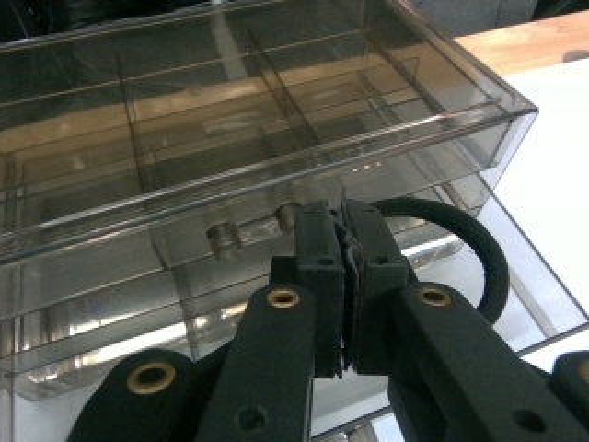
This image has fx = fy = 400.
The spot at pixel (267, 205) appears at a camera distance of 142 mm.
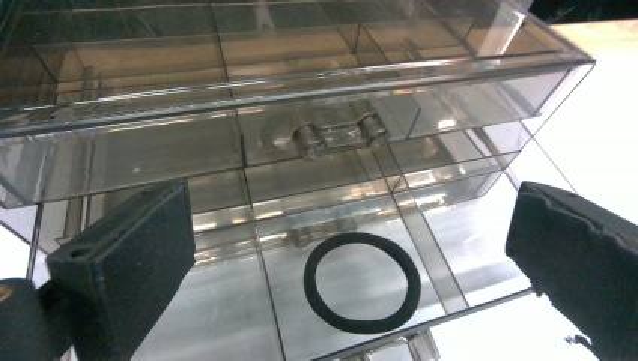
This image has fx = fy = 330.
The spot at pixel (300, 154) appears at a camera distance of 119 mm.
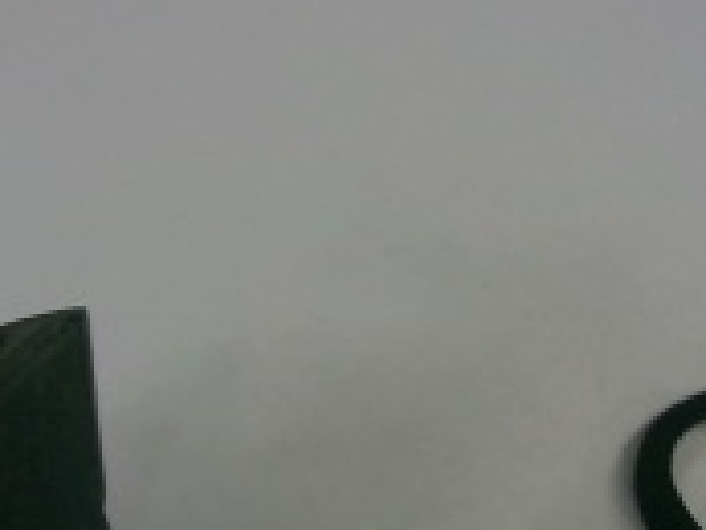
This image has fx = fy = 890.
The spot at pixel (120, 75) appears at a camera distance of 216 mm.
